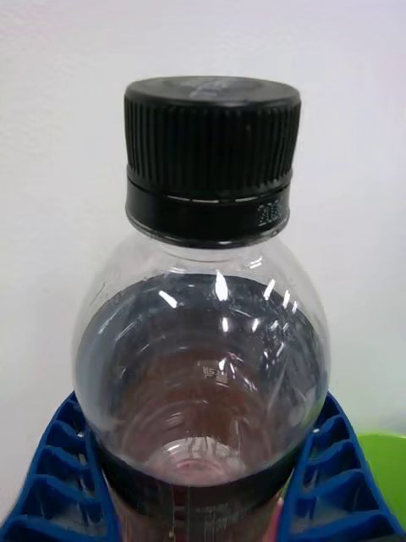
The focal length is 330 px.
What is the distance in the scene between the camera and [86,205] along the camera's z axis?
0.224 metres

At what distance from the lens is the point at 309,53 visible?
0.236 meters

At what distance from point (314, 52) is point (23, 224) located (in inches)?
9.26

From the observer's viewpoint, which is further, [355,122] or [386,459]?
[386,459]

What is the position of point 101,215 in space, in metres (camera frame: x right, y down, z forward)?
(-0.068, -0.039, 0.228)

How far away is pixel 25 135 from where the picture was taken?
0.208 meters

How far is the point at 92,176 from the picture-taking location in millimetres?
220

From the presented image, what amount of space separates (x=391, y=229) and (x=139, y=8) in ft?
0.800

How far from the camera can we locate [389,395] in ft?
1.060

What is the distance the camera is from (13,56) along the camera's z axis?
0.200 metres

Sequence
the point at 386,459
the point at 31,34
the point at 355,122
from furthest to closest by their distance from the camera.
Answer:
the point at 386,459 → the point at 355,122 → the point at 31,34

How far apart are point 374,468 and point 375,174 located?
257 mm

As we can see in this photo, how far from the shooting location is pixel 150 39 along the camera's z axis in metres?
0.214

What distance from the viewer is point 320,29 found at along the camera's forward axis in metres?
0.234

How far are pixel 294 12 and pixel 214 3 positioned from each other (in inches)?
2.28

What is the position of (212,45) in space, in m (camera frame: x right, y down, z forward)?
(0.007, -0.153, 0.222)

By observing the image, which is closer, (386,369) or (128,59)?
(128,59)

